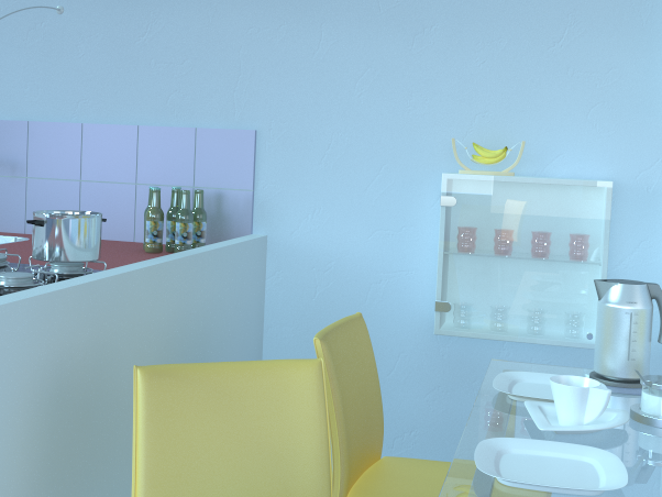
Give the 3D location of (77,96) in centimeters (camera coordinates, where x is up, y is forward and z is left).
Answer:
(49, 311, 82)

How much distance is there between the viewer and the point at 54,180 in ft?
10.3

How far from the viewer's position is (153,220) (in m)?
2.79

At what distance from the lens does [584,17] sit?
107 inches

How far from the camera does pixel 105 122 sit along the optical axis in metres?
3.10

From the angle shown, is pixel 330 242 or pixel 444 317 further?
pixel 330 242

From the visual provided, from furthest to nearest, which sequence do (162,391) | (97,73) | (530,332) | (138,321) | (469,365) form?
(97,73)
(469,365)
(530,332)
(138,321)
(162,391)

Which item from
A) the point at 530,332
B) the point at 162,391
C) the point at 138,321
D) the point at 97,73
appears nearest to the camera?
the point at 162,391

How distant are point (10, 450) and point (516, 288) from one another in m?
1.49

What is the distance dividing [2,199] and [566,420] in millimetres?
2112

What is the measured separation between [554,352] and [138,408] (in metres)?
1.54

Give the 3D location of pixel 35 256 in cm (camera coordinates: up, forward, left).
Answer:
(-2, 218, 66)

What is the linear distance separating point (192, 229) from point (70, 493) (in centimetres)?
111

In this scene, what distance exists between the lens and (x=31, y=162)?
315 centimetres

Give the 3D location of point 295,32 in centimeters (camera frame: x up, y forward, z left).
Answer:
(65, 292, 11)

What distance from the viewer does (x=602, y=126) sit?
2.74 metres

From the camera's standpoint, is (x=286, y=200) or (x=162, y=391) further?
(x=286, y=200)

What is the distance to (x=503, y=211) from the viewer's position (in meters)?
2.67

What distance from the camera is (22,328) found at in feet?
5.42

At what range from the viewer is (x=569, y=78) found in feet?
9.02

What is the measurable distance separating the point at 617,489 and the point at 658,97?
59.6 inches

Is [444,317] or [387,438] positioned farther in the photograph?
[387,438]

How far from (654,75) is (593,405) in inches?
50.0
